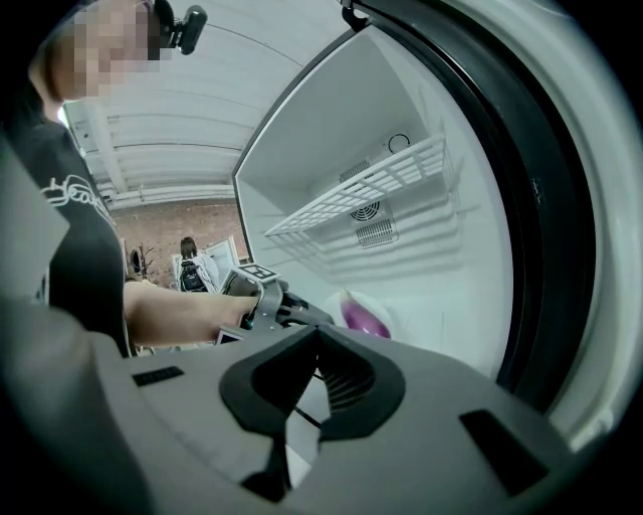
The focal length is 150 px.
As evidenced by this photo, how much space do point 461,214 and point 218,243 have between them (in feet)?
7.106

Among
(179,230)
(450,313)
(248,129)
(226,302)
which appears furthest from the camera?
(179,230)

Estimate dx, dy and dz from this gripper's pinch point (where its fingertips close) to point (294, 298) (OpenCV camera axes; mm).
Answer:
(-36, 23, 138)

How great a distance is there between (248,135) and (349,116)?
2431mm

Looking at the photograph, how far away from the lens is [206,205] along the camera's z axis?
2.367 metres

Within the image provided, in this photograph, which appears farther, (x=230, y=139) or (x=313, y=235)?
(x=230, y=139)

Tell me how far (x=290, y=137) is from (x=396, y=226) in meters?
0.282

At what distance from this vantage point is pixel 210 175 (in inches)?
89.63

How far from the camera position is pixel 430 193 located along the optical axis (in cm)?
24.8

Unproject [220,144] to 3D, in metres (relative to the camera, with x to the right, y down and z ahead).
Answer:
(-1.488, -1.600, 1.728)

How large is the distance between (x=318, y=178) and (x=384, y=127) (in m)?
0.217

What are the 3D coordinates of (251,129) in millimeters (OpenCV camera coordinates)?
(-984, -1747, 1700)

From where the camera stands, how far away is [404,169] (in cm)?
17.3

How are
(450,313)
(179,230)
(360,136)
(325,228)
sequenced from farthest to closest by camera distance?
(179,230), (325,228), (360,136), (450,313)

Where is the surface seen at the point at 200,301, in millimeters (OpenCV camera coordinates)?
(-159, 64, 165)

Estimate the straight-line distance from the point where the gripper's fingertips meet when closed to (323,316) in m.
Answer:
0.150

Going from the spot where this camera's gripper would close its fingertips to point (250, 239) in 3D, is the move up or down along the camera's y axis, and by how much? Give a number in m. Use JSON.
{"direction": "up", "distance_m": 0.081}

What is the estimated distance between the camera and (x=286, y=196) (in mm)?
410

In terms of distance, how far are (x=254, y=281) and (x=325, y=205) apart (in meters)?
0.164

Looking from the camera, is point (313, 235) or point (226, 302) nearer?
point (226, 302)

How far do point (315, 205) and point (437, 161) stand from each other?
0.622 feet

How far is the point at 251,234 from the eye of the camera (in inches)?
12.86

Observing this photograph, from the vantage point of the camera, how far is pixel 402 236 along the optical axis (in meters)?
0.307

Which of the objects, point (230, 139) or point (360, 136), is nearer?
point (360, 136)

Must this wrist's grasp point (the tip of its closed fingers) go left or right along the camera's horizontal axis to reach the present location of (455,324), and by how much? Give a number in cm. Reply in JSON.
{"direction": "right", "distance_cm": 22.3}

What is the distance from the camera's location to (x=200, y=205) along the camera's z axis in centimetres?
228.7

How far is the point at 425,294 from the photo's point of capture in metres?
0.289
